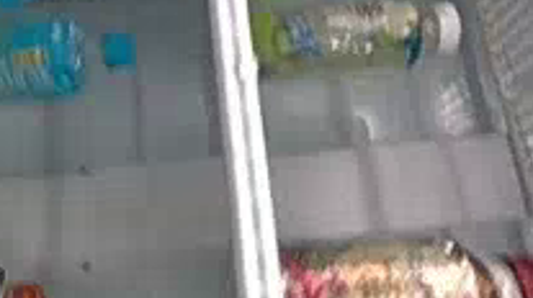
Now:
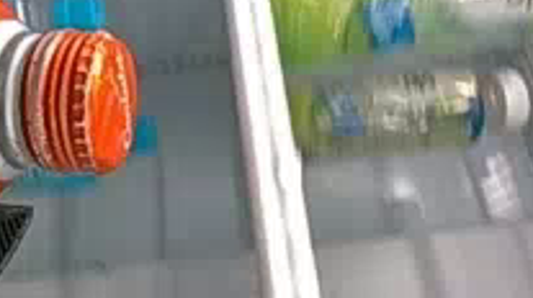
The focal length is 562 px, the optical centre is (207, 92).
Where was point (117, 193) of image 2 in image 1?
[97, 106]
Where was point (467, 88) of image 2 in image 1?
[407, 17]
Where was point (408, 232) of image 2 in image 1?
[354, 145]
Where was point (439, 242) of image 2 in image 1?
[380, 154]
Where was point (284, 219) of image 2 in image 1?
[242, 102]
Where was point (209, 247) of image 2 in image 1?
[181, 154]
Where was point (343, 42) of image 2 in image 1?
out of view
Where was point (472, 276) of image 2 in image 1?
[406, 180]
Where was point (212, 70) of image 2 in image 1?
out of view
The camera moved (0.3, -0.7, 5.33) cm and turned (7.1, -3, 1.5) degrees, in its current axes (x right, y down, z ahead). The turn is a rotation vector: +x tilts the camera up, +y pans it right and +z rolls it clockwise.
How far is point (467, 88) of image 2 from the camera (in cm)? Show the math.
In image 1: (407, 17)
Lens distortion: small
With the camera's turn undone = (407, 17) rotated by (-7.1, 3, -1.5) degrees = (438, 81)
Shift in x = 438 - 467 = -29 px
Pixels from centre = 438 - 207 = 231 px
Depth = (focal length * move right - pixels from centre * move ahead) / shift = (562 * 0.3 - 231 * 5.33) / (-29) = (168.6 - 1231.23) / (-29) = -1062.63 / (-29) = 36.6 cm
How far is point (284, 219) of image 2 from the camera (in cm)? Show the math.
In image 1: (242, 102)
Lens distortion: small
With the camera's turn undone = (242, 102) rotated by (-7.1, 3, -1.5) degrees = (273, 171)
Shift in y = 171 - 219 = -48 px
Pixels from centre = 171 - 92 = 79 px
Depth = (focal length * move down - pixels from centre * move ahead) / shift = (562 * (-0.7) - 79 * 5.33) / (-48) = (-393.4 - 421.07) / (-48) = -814.47 / (-48) = 17.0 cm
